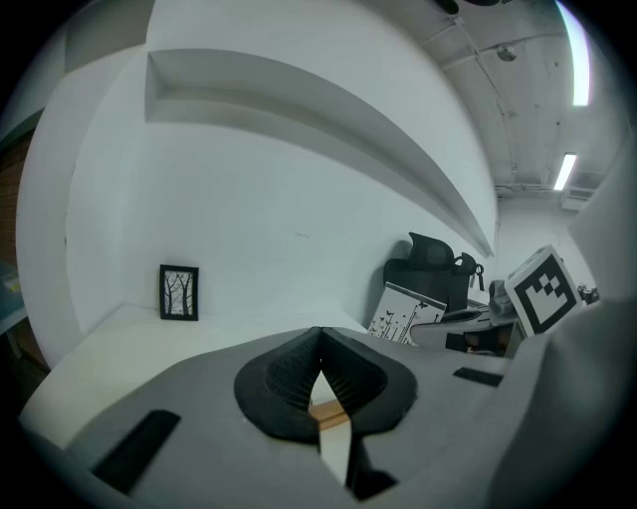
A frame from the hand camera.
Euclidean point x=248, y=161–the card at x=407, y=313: 52.0cm.
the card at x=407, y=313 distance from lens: 18.4cm.
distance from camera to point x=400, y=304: 19.4cm.
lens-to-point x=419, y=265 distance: 62.1cm.
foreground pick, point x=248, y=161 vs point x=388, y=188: Point x=248, y=161.
